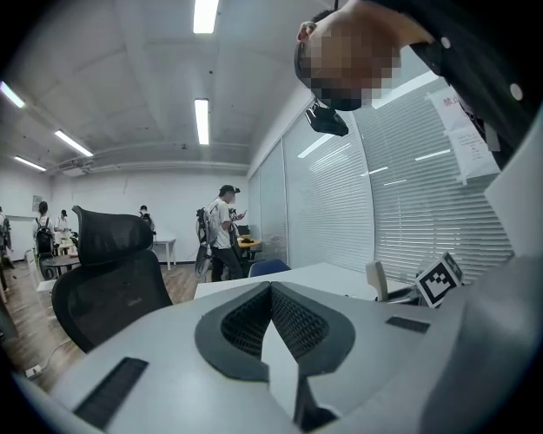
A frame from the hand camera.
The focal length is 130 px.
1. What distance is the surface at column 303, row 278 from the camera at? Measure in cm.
79.3
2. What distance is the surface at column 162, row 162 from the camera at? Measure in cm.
271.6
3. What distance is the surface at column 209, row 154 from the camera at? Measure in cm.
352.0
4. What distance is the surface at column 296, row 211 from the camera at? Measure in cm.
151.3
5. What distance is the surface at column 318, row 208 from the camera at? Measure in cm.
117.4
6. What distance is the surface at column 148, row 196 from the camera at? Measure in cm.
294.7
